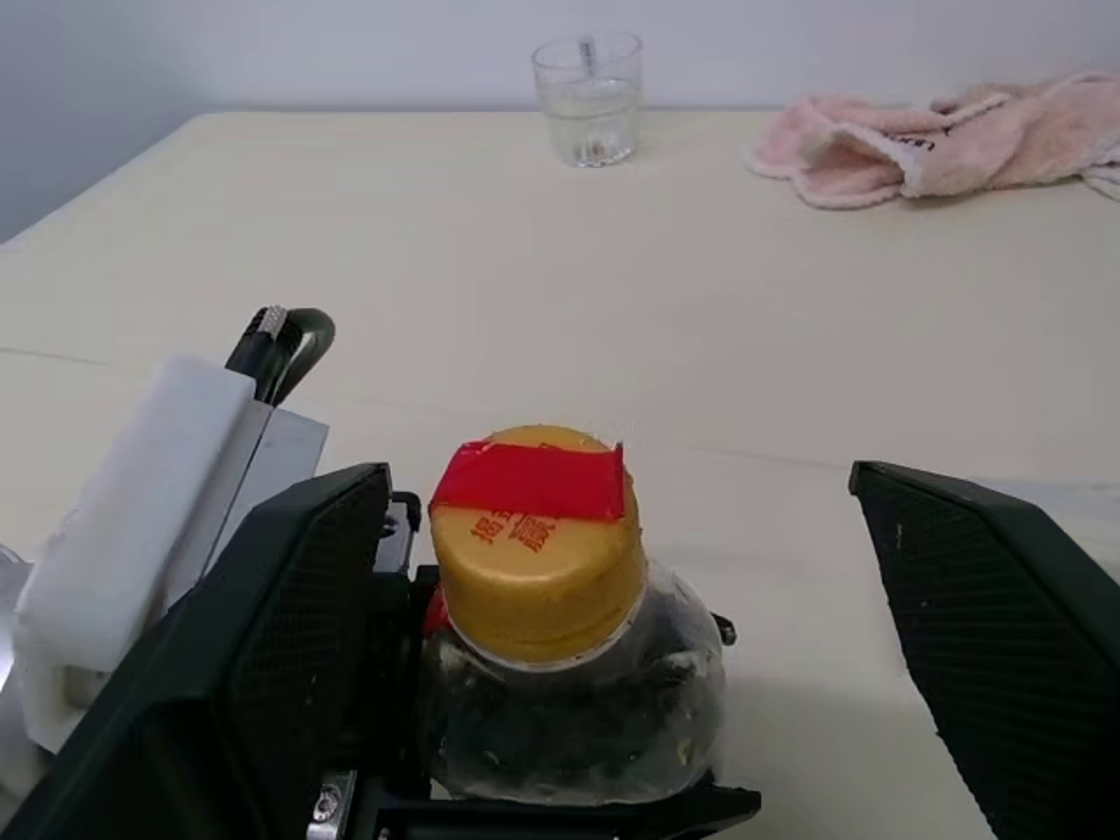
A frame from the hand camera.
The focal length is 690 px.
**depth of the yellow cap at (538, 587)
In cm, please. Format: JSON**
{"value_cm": 9.2}

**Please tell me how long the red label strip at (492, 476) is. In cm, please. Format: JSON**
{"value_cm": 2.8}

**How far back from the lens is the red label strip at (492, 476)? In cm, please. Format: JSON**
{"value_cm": 10.5}

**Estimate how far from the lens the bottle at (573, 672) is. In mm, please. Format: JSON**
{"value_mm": 107}

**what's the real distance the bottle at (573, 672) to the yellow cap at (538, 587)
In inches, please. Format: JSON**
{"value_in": 0.9}

